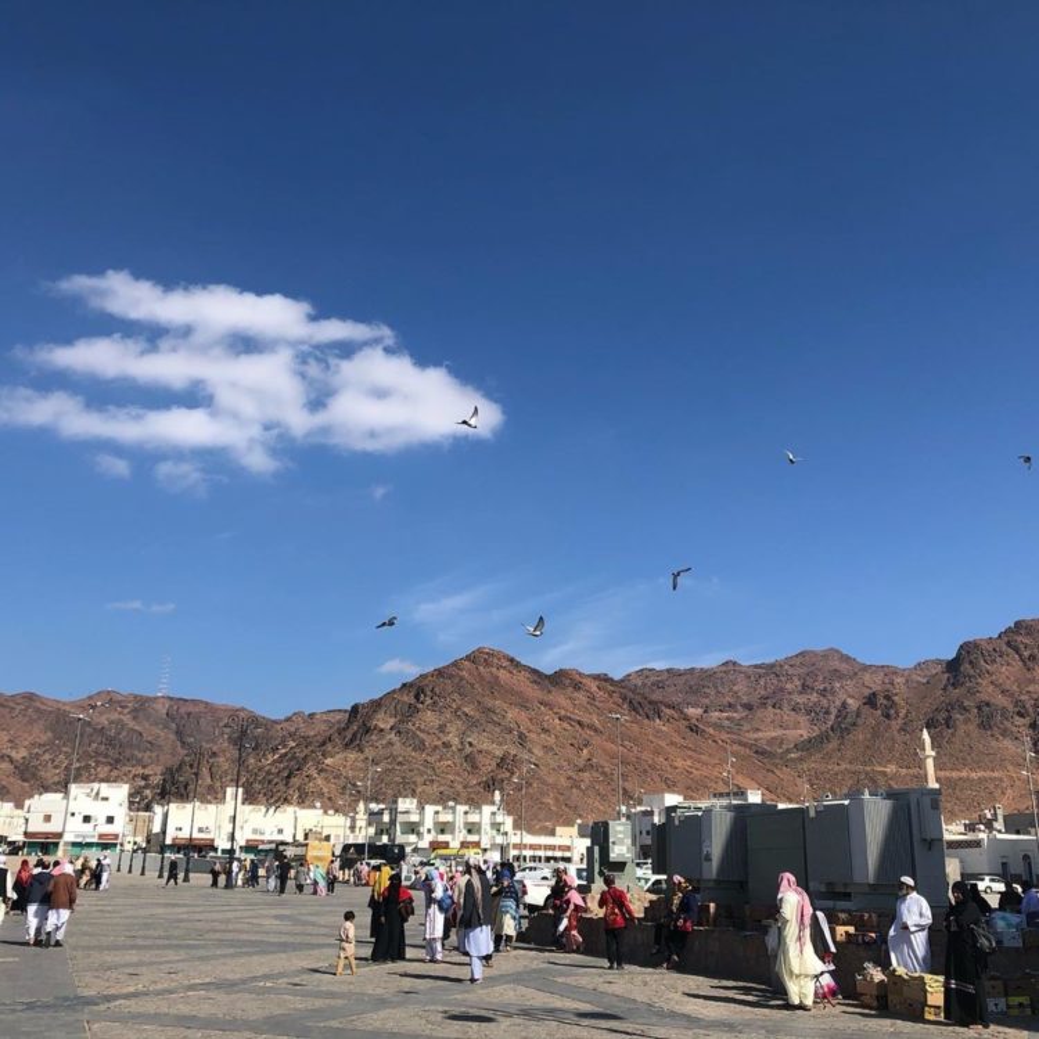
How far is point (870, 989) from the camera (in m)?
12.566
